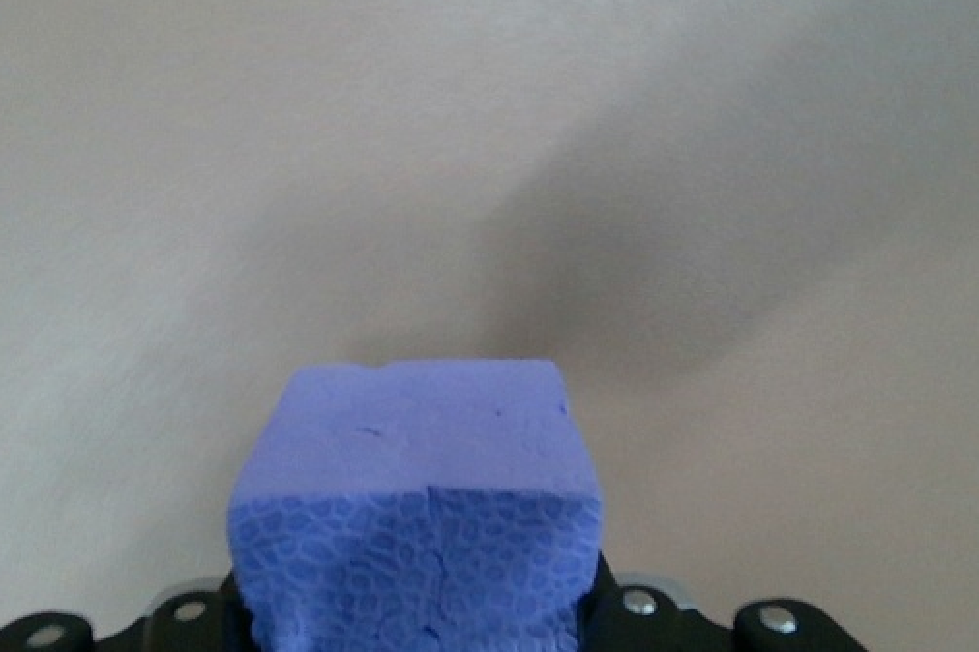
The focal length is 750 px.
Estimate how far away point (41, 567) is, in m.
0.257
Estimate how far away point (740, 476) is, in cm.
24.8
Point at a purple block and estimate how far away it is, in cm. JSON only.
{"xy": [416, 509], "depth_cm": 11.3}
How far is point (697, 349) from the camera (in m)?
0.239
